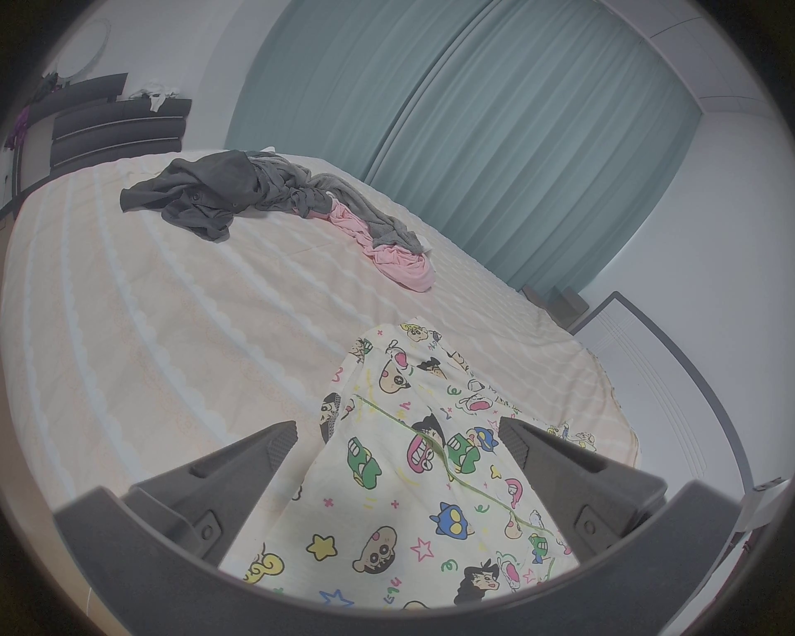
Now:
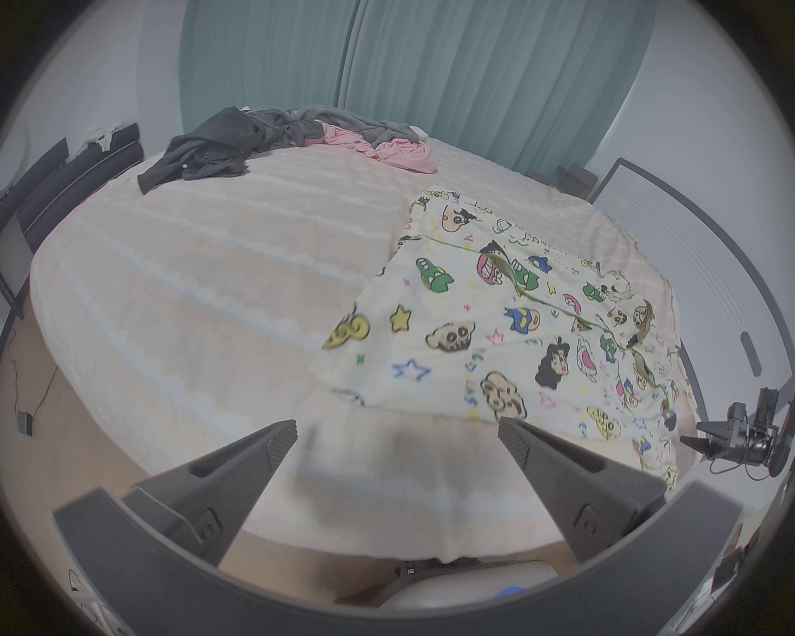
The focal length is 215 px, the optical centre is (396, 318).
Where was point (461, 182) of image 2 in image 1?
[451, 308]
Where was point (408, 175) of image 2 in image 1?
[397, 293]
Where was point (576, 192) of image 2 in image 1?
[564, 319]
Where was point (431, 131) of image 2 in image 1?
[444, 226]
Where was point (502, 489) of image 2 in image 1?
out of view
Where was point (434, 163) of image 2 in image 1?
[430, 281]
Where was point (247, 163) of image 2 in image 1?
[233, 223]
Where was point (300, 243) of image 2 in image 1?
[224, 393]
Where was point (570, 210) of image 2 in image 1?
[554, 348]
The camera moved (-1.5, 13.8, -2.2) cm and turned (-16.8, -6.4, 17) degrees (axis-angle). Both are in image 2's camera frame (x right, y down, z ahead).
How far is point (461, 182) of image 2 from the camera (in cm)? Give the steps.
In image 1: (451, 308)
Lens distortion: too large to triangulate
Estimated depth ≈ 49.2 cm
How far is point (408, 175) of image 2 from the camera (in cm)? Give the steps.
In image 1: (397, 293)
Lens distortion: too large to triangulate
Estimated depth ≈ 42.2 cm
